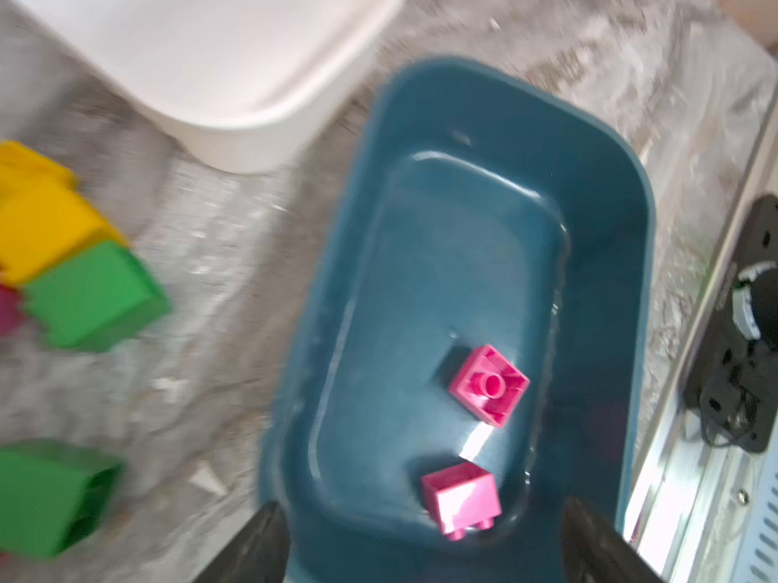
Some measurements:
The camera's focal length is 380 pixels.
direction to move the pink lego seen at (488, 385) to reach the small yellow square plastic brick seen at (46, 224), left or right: left
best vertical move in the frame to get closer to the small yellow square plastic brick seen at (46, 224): up
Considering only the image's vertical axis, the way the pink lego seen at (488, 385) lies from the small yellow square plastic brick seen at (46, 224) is down.
